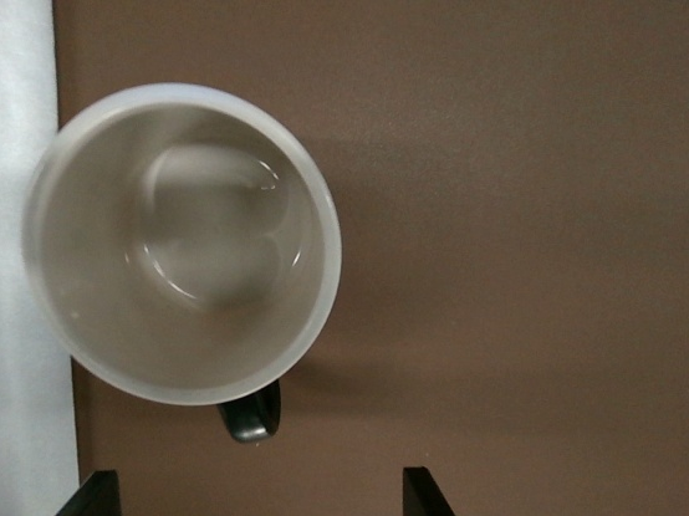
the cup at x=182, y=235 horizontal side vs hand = Left
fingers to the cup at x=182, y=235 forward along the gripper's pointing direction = 6.9 centimetres
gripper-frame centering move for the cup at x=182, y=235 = Left: 4.0 centimetres and up: 8.2 centimetres
